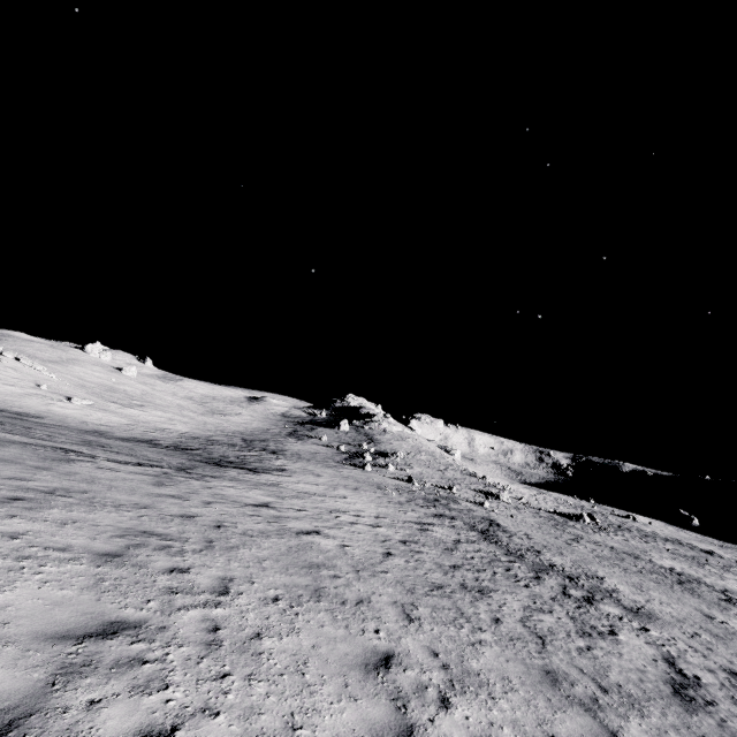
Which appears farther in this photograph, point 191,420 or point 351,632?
point 191,420

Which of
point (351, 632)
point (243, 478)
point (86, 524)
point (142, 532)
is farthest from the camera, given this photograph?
point (243, 478)

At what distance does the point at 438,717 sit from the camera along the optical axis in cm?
516

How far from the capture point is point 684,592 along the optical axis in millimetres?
22031

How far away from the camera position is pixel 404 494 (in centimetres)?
3588

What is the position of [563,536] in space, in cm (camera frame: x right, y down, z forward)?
(1813, 1556, 3422)

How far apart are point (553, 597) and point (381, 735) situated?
12.5 m

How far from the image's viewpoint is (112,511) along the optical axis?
919 cm

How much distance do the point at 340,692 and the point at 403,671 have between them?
4.95 feet

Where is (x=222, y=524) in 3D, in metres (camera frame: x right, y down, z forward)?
(-4.40, 4.72, 11.14)

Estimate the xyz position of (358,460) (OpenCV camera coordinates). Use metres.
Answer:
(-1.64, 15.38, 61.91)

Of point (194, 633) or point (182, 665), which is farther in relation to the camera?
point (194, 633)

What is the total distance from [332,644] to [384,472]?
1861 inches

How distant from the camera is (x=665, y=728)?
22.8 ft

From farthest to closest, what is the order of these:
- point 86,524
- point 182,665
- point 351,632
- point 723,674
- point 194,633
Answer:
1. point 723,674
2. point 86,524
3. point 351,632
4. point 194,633
5. point 182,665

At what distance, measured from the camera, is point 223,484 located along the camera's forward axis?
17.9m

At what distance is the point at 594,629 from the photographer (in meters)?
11.7

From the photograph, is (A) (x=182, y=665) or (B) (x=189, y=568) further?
(B) (x=189, y=568)

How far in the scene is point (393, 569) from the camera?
11.8 metres

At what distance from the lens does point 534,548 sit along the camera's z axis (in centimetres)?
2400

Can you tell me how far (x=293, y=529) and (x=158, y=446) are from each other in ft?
74.4

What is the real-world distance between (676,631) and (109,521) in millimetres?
19592

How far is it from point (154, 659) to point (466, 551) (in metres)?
16.4
